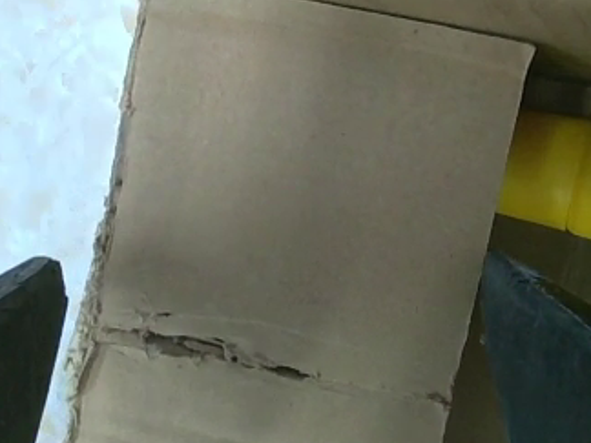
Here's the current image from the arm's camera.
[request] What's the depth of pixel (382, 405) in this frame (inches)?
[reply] 5.9 inches.
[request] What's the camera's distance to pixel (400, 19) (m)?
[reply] 0.138 metres.
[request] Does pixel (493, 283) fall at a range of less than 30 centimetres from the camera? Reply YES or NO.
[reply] YES.
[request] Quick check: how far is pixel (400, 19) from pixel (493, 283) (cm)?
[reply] 5.4 centimetres.
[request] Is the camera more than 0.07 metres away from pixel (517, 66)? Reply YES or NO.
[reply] YES.
